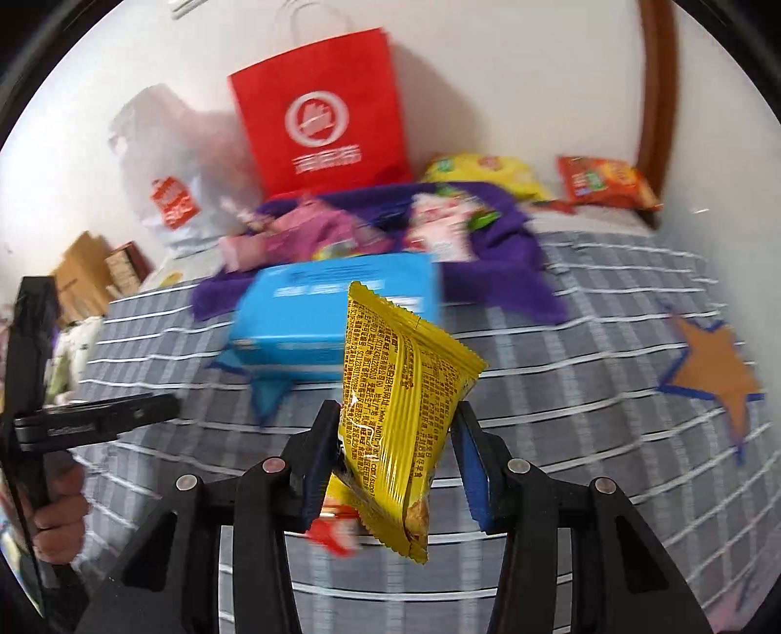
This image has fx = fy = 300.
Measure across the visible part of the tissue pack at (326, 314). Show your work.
Physical size ≈ 9.5 cm
Edge pixels: (321, 261), (333, 380)
Apparent size = √((333 - 321)² + (380 - 261)²) = 120 px
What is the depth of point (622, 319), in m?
0.224
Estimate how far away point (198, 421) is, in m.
0.215
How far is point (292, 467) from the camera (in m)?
0.076
